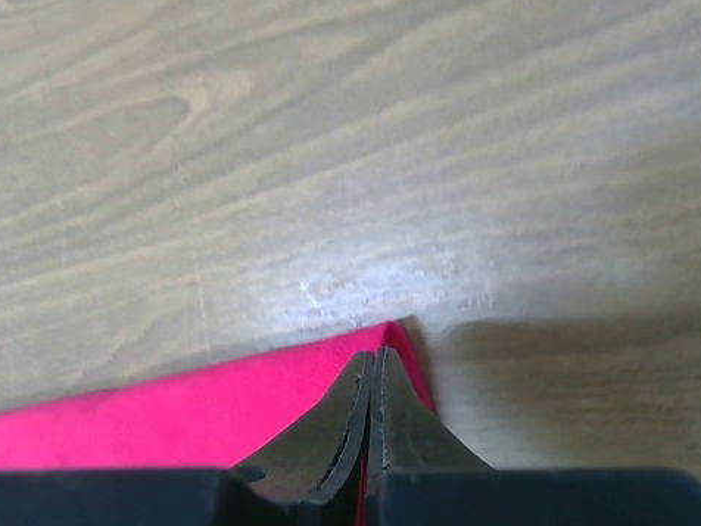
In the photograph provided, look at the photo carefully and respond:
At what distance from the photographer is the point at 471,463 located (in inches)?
3.03

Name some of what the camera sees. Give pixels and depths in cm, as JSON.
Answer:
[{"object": "t-shirt", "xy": [143, 420], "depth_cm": 22.4}]

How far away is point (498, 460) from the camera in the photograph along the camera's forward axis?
16.0 centimetres

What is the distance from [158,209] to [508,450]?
15.0 centimetres

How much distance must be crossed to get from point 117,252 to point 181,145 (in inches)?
2.08

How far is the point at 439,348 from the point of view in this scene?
16.7 cm

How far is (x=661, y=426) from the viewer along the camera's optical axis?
0.138 meters

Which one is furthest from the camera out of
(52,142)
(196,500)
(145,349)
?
(52,142)

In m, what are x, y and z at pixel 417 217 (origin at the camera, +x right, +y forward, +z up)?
(0.020, 0.169, 0.013)

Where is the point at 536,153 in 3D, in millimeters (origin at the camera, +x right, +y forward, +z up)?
(49, 151, 29)

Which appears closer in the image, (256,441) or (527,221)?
(527,221)

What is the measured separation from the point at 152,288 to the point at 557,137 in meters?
0.155

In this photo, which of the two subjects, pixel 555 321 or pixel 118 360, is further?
pixel 118 360

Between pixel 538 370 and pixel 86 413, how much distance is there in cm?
18.1

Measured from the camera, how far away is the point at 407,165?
17.0 centimetres

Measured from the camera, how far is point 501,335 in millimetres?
158

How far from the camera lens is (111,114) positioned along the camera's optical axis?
0.232 metres

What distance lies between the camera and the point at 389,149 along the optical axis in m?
0.173
